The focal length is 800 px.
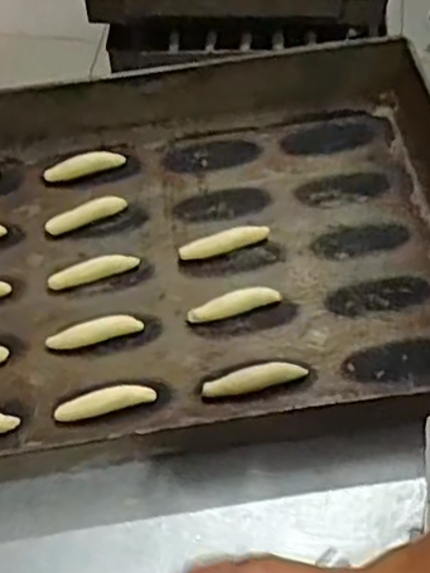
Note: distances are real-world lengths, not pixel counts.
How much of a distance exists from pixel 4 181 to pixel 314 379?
0.349m

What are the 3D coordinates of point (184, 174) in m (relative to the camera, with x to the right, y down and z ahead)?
(-0.029, -0.103, 0.748)

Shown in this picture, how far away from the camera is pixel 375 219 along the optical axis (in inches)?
28.18

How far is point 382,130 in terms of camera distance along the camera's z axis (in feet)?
2.526

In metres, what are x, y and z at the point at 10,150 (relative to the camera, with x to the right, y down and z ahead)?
(-0.194, -0.128, 0.760)

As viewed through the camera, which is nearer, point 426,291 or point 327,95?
point 426,291

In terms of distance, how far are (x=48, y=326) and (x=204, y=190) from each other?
19.3 centimetres

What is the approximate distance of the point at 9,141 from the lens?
0.760 meters

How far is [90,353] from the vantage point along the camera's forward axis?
643 mm

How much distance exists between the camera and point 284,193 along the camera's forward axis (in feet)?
2.406

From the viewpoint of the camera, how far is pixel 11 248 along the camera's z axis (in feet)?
2.309

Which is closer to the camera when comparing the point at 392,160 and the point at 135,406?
the point at 135,406

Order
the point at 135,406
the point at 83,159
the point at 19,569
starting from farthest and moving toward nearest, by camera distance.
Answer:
the point at 83,159
the point at 135,406
the point at 19,569

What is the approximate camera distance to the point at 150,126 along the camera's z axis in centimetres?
77.1

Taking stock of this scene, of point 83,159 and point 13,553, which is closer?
point 13,553

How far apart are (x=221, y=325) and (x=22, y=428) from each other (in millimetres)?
180

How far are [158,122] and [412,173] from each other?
0.242 meters

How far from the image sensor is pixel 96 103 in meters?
0.753

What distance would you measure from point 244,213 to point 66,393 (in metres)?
0.229

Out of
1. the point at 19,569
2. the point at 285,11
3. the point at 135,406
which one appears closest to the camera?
the point at 19,569

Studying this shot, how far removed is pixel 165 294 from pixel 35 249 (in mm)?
127

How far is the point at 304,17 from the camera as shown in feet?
4.206

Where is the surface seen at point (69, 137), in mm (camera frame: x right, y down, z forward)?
(-138, -140, 764)
